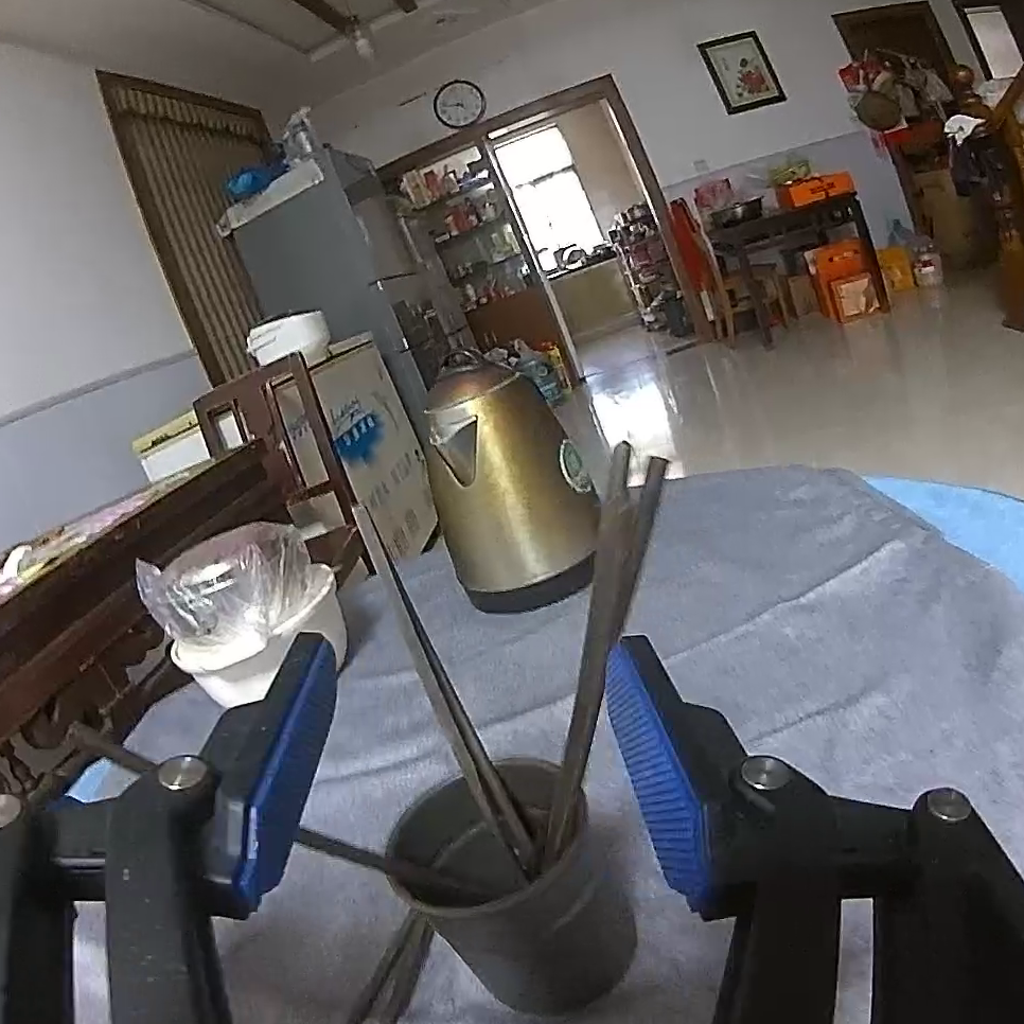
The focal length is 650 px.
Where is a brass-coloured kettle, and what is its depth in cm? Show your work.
Location: (514, 489)
Edges: (465, 352), (549, 602)
Span in the image = sqrt((549 - 465)^2 + (602 - 352)^2) = 264 px
Physical span ≈ 23.9 cm
Depth = focal length * physical span / span in the image = 650 * 23.9 / 264 = 58.8 cm
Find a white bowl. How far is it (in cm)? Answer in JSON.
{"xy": [231, 681], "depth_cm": 53.7}
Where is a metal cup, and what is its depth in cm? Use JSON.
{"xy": [555, 943], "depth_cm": 19.4}
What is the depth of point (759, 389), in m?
2.893
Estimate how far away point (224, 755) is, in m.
0.085
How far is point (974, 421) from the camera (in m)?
1.673
